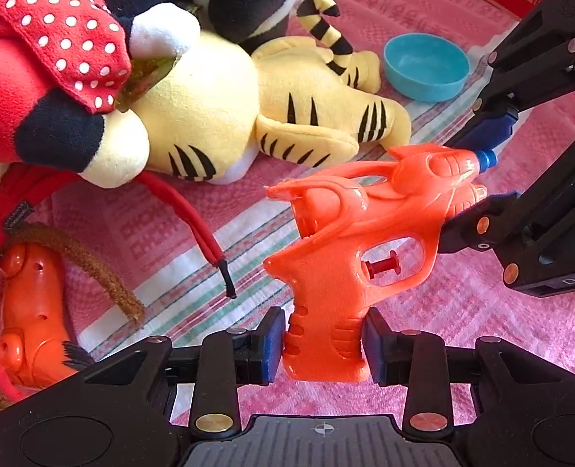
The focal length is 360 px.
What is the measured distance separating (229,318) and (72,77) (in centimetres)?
14.9

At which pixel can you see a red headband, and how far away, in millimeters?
(190, 210), 196 millimeters

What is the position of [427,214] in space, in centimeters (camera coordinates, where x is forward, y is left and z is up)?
(14.6, -5.9, 0.8)

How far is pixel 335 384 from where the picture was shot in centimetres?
17.9

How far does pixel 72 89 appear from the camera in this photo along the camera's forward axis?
12.3cm

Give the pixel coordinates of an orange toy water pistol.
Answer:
(355, 234)

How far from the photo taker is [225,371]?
0.268 ft

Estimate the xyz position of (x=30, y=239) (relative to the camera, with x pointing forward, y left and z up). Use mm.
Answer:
(190, 165, -4)

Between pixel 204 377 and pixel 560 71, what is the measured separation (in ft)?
0.51

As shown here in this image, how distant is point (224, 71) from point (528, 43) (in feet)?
0.52

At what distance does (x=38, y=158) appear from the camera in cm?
12.9

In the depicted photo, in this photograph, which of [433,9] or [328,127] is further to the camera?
[433,9]

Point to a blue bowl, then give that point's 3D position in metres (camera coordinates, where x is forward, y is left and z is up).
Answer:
(426, 66), at (0.272, -0.117, 0.143)

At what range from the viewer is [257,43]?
0.766ft

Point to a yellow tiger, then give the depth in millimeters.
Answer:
[306,117], 206 millimeters

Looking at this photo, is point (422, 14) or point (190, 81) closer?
point (190, 81)

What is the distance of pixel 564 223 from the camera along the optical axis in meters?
0.08

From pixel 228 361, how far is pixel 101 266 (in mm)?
148

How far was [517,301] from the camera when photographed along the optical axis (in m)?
0.18

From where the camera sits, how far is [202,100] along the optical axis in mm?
183

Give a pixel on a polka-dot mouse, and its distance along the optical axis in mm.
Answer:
[38, 44], 106 mm

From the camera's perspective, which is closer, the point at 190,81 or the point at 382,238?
the point at 382,238
